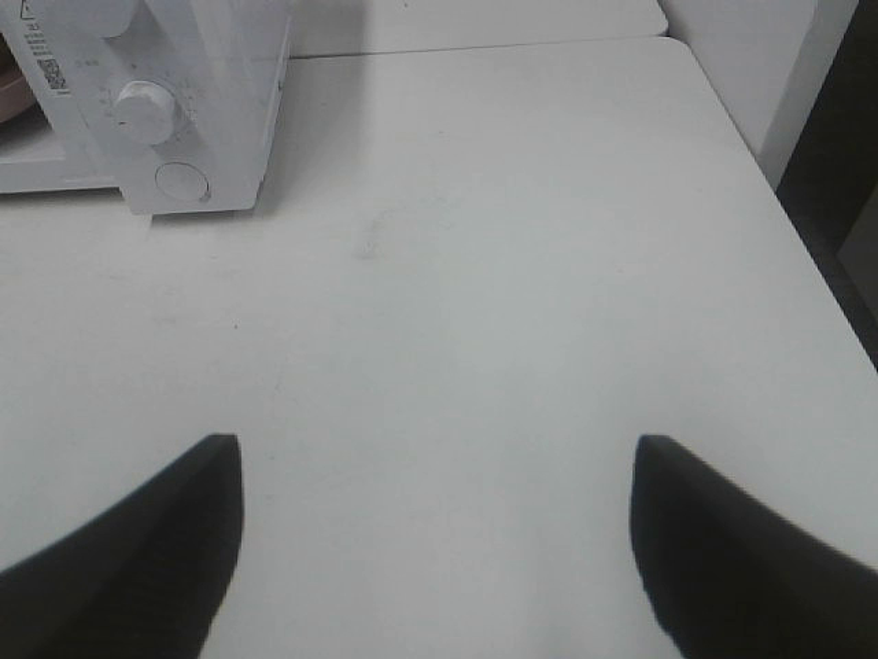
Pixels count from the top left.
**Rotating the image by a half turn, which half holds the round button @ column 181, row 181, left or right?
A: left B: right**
B

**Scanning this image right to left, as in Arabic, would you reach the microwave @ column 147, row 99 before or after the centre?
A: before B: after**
B

